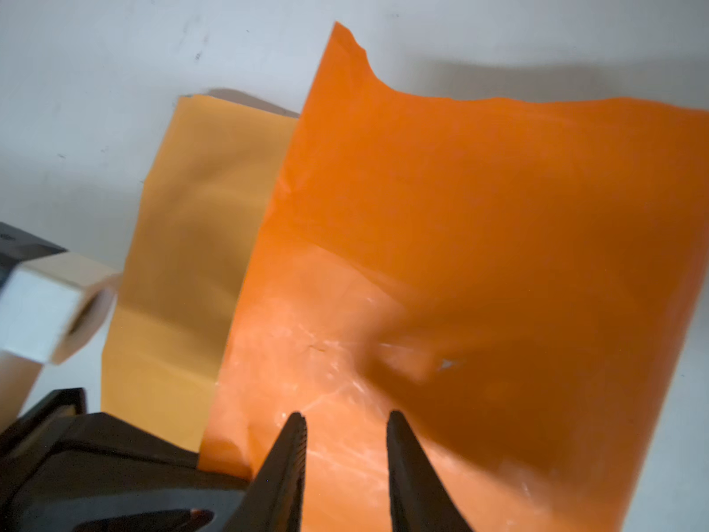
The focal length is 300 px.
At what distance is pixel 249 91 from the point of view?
22.1cm

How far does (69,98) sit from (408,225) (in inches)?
14.60

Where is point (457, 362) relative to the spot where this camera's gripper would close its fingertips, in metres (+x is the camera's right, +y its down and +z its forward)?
(0.042, -0.015, 0.017)

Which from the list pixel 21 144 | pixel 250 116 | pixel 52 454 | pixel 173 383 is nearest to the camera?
pixel 52 454

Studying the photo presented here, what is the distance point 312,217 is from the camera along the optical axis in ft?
0.408

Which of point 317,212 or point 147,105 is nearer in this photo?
point 317,212

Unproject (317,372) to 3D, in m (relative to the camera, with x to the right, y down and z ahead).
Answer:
(-0.015, 0.041, 0.125)

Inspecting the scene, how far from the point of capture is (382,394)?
11.8 cm

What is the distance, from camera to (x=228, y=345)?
0.446ft

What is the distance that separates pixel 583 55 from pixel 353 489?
233 millimetres

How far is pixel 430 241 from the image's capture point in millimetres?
115

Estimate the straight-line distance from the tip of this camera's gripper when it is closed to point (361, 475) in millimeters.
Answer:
43

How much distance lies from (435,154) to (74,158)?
34.9 centimetres

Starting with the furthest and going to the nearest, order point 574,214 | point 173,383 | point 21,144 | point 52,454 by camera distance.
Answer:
point 21,144 > point 173,383 > point 52,454 > point 574,214

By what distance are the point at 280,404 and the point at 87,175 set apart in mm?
297

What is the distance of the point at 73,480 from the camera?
0.392 ft

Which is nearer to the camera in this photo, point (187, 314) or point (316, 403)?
point (316, 403)

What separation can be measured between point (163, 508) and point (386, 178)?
0.534 ft

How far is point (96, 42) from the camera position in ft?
0.886

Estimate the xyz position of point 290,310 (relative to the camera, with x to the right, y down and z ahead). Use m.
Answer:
(-0.028, 0.018, 0.127)

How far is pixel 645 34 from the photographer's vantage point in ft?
0.509

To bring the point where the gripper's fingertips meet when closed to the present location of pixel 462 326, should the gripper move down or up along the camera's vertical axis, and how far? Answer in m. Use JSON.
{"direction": "up", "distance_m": 0.027}

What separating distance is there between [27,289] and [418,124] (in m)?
0.151

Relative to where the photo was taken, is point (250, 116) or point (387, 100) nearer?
point (387, 100)

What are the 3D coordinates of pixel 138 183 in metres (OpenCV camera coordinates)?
(-0.190, -0.068, 0.254)

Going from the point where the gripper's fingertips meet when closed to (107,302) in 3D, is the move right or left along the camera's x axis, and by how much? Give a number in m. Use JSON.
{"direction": "left", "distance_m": 0.100}

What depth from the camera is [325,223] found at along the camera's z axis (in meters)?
0.123
